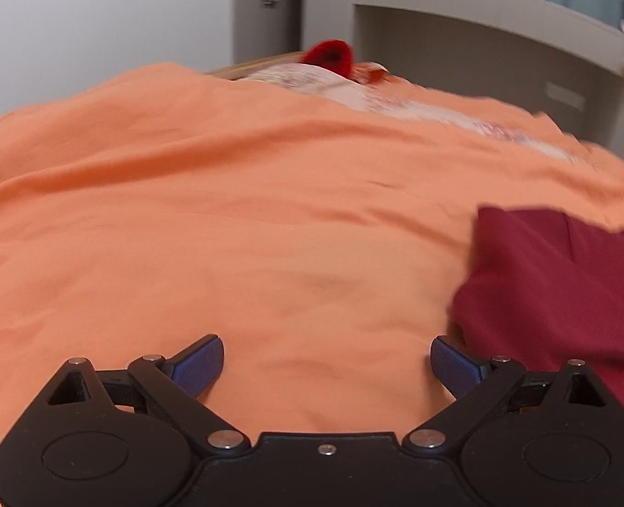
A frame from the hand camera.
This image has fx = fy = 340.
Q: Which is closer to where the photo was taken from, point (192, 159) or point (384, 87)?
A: point (192, 159)
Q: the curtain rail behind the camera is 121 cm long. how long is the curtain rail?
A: 121 cm
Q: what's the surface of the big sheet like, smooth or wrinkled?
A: wrinkled, with soft creases
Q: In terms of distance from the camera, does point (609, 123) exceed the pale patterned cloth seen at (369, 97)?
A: yep
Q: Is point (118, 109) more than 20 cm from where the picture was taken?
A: yep
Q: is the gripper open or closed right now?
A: the gripper is open, with a wide gap between its fingers.
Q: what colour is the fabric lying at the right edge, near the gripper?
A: it's a dark red, like maroon.
